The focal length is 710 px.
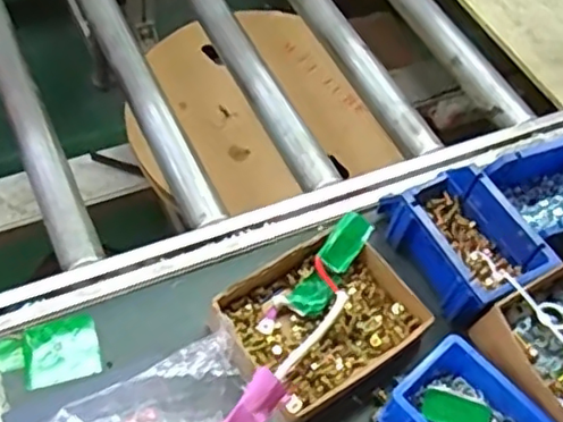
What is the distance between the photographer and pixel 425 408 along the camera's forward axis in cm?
64.1

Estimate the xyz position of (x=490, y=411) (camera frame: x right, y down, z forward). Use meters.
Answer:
(0.188, 0.181, 0.651)

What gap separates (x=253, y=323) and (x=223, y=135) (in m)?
0.462

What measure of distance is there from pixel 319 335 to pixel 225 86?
0.556 meters

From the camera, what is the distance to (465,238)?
2.541ft

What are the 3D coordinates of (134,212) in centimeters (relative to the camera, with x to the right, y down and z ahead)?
(-22.5, 0.3, 107.6)

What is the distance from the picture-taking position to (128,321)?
669 mm

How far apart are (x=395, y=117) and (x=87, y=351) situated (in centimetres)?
50.9

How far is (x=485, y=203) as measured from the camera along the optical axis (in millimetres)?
779

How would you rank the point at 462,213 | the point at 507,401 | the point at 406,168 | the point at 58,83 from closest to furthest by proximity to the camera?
1. the point at 507,401
2. the point at 462,213
3. the point at 406,168
4. the point at 58,83

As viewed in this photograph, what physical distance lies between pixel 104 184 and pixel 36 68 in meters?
0.938

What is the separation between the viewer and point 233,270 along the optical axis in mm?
704

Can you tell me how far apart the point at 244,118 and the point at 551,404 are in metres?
0.623

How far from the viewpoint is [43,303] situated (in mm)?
701

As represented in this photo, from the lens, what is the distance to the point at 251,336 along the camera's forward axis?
672 mm

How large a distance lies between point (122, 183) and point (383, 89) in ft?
1.375

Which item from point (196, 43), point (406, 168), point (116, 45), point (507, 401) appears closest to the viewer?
point (507, 401)

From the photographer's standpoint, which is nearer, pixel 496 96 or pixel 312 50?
pixel 496 96

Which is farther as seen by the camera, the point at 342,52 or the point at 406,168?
the point at 342,52

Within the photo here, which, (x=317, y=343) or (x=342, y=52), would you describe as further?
(x=342, y=52)

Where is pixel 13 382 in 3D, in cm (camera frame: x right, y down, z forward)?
(-24.0, 15.4, 62.2)

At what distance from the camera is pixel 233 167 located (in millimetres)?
1059

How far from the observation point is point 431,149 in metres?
0.924
